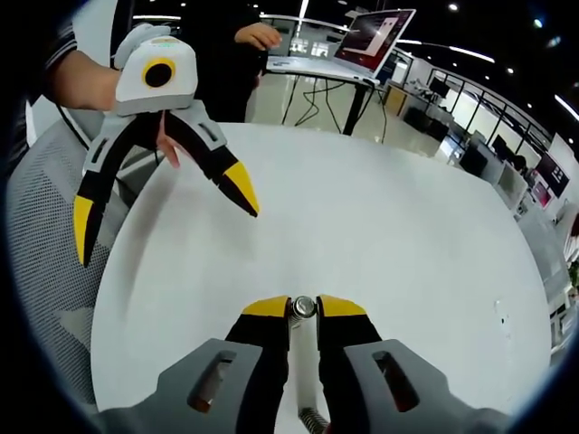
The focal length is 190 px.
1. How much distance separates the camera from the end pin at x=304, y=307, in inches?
It's 4.3 inches away.
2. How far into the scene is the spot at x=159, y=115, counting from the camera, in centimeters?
Close to 12.8 centimeters.
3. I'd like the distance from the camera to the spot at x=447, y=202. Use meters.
Looks like 0.333 meters.
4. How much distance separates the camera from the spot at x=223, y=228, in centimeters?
It's 20.5 centimeters away.
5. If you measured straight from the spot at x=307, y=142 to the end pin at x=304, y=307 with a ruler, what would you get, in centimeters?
It's about 33.4 centimeters.
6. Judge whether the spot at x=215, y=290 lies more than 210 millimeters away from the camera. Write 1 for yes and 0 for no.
0
